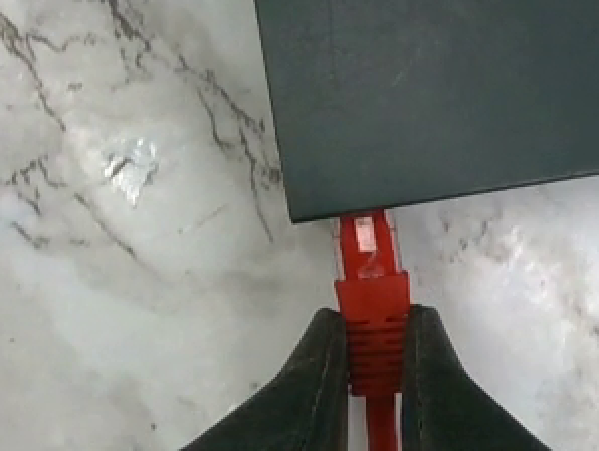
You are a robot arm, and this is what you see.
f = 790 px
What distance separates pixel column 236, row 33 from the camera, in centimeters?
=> 16.0cm
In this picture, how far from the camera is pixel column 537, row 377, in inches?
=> 6.3in
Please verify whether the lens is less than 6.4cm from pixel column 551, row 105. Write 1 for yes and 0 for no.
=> 0
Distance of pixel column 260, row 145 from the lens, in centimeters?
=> 16.1cm
